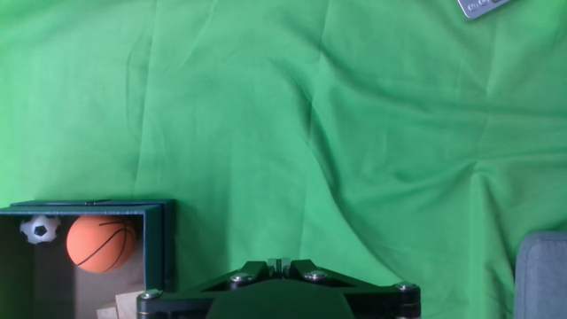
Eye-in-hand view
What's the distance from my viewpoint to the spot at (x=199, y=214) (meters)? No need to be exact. 0.42m.
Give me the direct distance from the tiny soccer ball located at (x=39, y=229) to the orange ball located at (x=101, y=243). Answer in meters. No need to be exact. Just about 0.07m.
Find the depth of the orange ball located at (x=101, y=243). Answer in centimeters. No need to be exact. Roughly 35cm.
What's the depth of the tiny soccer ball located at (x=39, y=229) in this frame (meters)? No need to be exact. Somewhere near 0.38m.
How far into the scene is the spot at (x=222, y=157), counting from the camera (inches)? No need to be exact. Roughly 17in from the viewpoint.
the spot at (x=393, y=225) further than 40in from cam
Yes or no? No.
